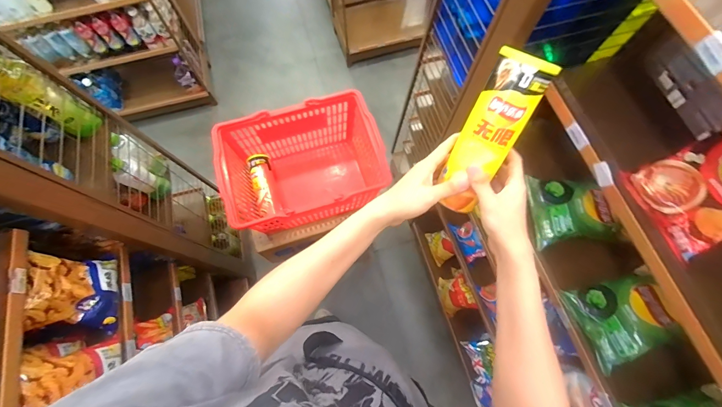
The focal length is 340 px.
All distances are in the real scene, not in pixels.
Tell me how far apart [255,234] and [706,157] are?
100.9 cm

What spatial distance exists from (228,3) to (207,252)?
1904 millimetres

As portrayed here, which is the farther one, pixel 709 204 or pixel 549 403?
pixel 709 204

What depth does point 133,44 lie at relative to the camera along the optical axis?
154.0 cm

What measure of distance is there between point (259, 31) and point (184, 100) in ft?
2.51

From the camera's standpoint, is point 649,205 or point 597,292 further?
point 597,292

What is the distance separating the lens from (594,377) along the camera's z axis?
27.76 inches

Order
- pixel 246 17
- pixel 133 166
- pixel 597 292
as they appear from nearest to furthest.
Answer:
1. pixel 597 292
2. pixel 133 166
3. pixel 246 17

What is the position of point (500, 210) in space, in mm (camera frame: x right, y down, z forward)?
(180, 9, 433)

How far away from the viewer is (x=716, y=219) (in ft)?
1.64

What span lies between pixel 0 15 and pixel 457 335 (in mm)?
2199

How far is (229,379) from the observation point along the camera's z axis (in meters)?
0.33

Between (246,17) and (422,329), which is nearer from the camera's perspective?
(422,329)

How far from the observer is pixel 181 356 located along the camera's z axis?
313 millimetres

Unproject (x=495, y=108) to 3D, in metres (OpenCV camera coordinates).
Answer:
(0.166, -0.117, 0.413)

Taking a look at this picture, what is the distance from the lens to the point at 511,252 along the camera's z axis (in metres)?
0.42

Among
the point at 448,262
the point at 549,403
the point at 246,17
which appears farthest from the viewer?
the point at 246,17

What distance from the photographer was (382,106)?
188.1 centimetres

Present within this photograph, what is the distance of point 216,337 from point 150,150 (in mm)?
771

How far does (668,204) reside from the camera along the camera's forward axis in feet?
1.71

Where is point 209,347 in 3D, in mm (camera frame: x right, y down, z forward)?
(-153, 145, 337)

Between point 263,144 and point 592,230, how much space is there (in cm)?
88.1

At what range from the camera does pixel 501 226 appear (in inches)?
16.97
